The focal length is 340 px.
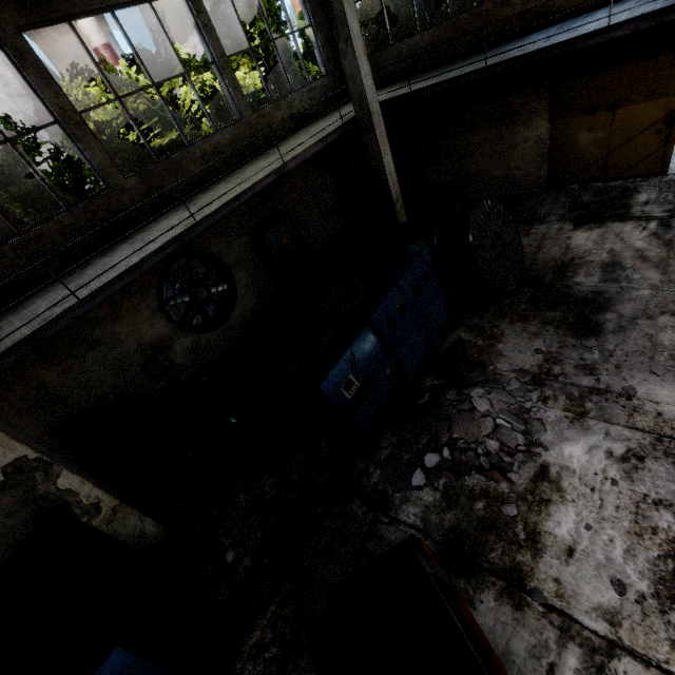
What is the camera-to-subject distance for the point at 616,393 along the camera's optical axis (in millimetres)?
5309

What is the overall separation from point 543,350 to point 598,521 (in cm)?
301

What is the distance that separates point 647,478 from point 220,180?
1013 cm

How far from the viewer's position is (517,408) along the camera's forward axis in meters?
5.68

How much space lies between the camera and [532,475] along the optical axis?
16.0 ft

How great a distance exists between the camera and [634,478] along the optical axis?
175 inches

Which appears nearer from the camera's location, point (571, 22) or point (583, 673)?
point (583, 673)

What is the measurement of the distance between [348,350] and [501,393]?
2791 millimetres

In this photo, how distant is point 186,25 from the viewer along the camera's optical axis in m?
71.7

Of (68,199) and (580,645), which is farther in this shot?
(68,199)

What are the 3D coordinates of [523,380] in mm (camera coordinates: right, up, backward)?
(3340, -766, -6055)

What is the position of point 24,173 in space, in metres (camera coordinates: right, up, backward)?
(-15.81, 8.29, -17.06)

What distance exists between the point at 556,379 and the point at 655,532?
2.44m

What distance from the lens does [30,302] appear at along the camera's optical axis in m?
6.14

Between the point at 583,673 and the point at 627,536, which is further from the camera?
the point at 627,536

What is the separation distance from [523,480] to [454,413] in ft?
4.27

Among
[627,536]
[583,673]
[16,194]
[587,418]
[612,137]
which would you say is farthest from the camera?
[16,194]

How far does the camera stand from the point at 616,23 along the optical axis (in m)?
5.97

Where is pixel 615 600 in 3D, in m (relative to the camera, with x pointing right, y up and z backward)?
(3.05, -2.88, -3.70)

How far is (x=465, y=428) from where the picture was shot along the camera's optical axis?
5.35 metres

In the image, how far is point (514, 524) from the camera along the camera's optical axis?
453 centimetres

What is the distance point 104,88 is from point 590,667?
18.2 metres

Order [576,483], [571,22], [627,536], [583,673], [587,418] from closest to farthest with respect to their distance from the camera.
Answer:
1. [583,673]
2. [627,536]
3. [576,483]
4. [587,418]
5. [571,22]
